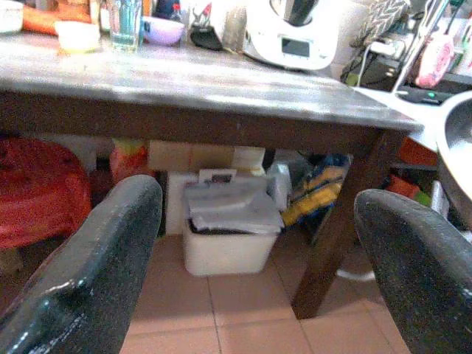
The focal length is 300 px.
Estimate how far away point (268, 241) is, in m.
1.012
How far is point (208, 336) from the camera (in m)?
0.876
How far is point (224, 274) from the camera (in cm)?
106.4
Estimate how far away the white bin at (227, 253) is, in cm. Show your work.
Actual size: about 30.3 cm
Opposite edges: (183, 247), (267, 259)
Apparent size = sqrt((267 - 183)^2 + (259 - 247)^2) = 85 px
Distance = focal length * actual size / apparent size = 300 * 30.3 / 85 = 106.9 cm
